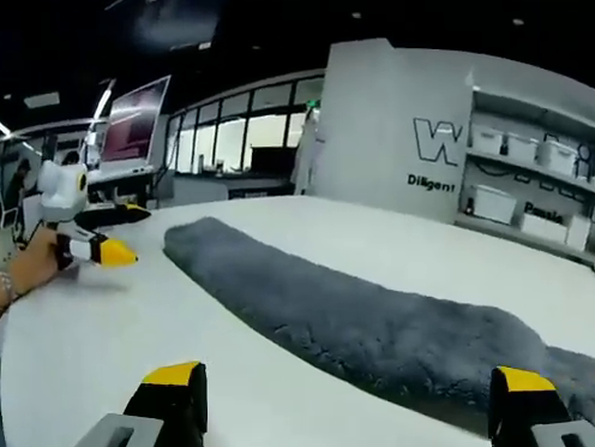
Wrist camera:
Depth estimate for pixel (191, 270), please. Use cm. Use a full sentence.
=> The photo places pixel (191, 270) at a depth of 30.3 centimeters.
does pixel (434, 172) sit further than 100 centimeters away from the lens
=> Yes.
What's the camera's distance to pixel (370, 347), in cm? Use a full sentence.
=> The camera sees pixel (370, 347) at a depth of 16.7 centimeters.
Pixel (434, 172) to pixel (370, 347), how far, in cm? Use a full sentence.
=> The direct distance between pixel (434, 172) and pixel (370, 347) works out to 265.2 centimeters.
